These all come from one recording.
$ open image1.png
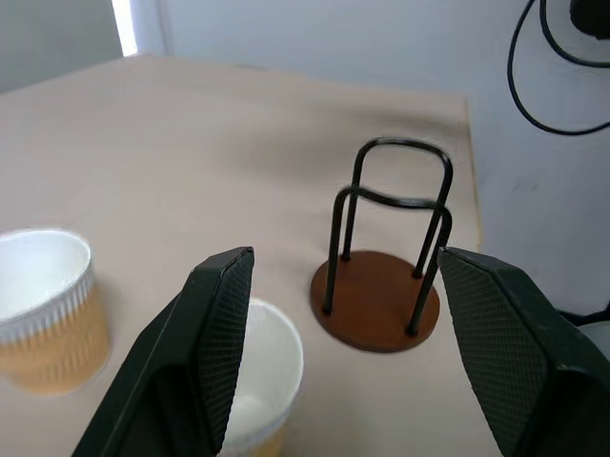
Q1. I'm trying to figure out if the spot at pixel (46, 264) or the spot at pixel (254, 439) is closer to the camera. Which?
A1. The spot at pixel (254, 439)

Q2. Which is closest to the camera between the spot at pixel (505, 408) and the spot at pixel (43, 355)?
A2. The spot at pixel (505, 408)

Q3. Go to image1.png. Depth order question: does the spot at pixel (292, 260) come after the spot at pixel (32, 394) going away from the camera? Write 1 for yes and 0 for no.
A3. 1

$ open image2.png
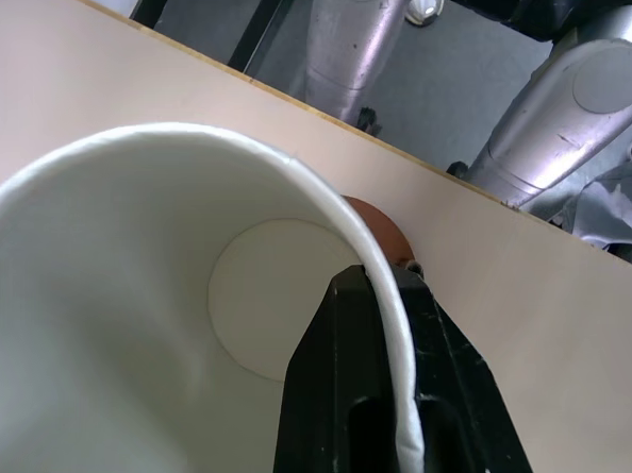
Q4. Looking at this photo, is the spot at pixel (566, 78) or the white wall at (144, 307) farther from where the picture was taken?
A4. The spot at pixel (566, 78)

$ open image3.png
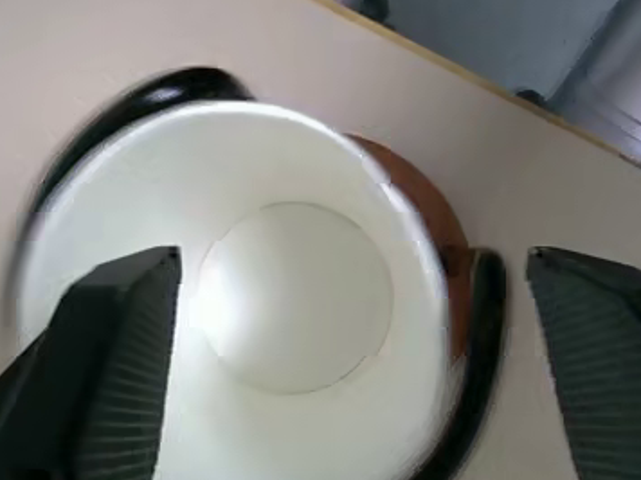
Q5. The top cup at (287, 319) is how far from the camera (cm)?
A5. About 20.5 cm

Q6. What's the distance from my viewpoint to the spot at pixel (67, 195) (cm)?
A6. About 13.9 cm

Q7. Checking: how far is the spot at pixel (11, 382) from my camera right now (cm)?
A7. About 6.8 cm

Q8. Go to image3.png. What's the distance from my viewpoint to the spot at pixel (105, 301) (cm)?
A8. About 7.6 cm

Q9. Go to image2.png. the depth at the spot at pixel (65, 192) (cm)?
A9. About 6.3 cm

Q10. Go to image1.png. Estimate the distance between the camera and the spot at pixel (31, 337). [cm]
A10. About 17.8 cm

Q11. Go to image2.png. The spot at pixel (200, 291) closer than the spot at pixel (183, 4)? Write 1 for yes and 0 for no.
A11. 1

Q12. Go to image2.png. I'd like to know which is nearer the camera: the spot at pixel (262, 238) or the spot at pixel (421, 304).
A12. The spot at pixel (421, 304)

